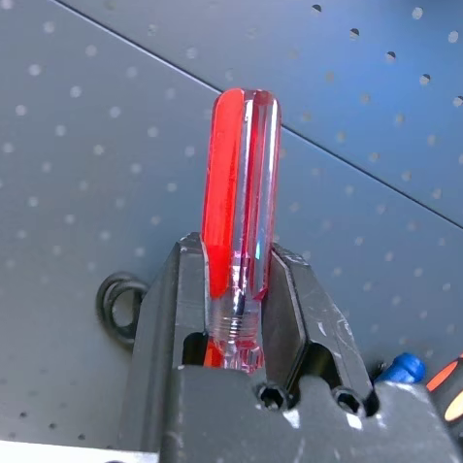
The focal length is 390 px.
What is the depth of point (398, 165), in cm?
22.8
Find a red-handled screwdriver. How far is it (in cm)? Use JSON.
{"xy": [239, 205], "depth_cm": 11.6}
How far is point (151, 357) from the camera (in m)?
0.07
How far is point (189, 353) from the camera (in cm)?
7.7
